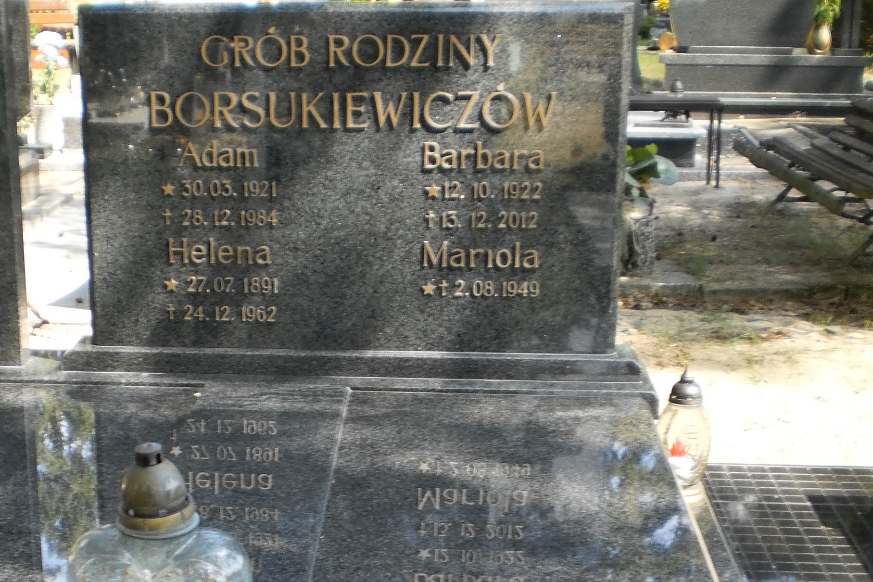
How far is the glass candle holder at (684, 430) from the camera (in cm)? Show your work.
Edges: (674, 384), (697, 484)
Physical span ≈ 21.8 cm
Span in pixels = √((697 − 674)² + (484 − 384)²) = 103 px
Focal length ≈ 1500 px
Distance = focal length × physical span / span in pixels = 1500 × 21.8 / 103 = 317.5 cm
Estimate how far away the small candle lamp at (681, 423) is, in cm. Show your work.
Edges: (674, 384), (696, 485)
Physical span ≈ 21.8 cm
Span in pixels = √((696 − 674)² + (485 − 384)²) = 103 px
Distance = focal length × physical span / span in pixels = 1500 × 21.8 / 103 = 317.5 cm
